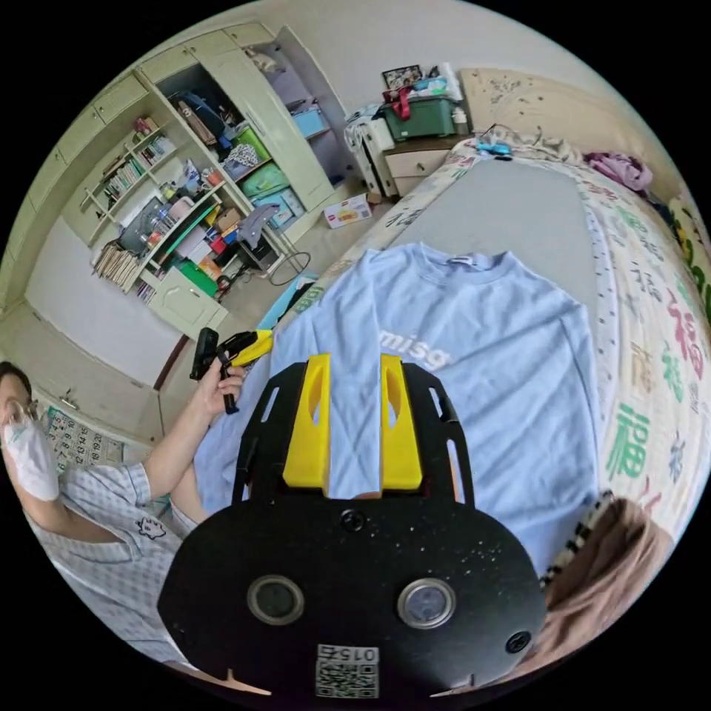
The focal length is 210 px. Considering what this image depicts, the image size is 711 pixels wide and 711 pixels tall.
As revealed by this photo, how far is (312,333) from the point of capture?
0.394 meters

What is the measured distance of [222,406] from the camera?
0.381m

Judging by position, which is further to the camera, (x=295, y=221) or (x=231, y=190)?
(x=295, y=221)

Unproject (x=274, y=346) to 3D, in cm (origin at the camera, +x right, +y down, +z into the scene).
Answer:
(-16.8, -3.1, 40.9)

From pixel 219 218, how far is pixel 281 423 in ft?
7.173

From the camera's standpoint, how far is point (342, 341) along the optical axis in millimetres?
357

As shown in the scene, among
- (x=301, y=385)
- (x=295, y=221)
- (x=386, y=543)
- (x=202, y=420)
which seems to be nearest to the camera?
(x=386, y=543)

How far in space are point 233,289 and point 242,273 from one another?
8.22 inches

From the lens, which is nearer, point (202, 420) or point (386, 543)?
point (386, 543)

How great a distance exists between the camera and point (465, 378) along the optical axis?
0.253 meters

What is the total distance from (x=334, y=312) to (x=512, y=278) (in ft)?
1.095

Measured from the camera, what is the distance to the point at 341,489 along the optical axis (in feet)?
0.786

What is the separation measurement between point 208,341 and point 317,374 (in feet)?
1.384

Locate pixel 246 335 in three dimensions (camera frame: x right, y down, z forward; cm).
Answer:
(-22.5, -5.3, 39.4)

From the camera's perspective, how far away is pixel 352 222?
1592mm

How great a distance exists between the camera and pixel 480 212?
15.87 inches

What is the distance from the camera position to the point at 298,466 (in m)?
0.062

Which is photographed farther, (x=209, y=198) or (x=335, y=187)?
(x=335, y=187)

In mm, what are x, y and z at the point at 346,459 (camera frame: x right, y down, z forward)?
(-12, 130, 257)

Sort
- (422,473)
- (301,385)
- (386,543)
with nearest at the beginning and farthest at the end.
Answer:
(386,543) → (422,473) → (301,385)

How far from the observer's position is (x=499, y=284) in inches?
11.40

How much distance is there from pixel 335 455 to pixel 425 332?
223mm

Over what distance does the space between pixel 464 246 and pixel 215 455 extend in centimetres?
68.3
